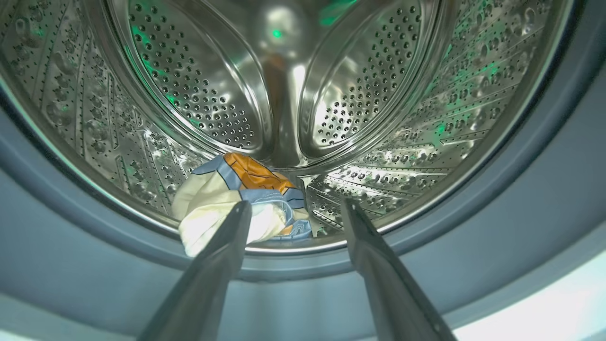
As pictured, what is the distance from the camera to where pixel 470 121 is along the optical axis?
10.95 inches

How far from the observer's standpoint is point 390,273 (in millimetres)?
69

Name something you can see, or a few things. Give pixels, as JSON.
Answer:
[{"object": "steel drum", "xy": [199, 85]}, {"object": "cream garment", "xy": [208, 208]}]
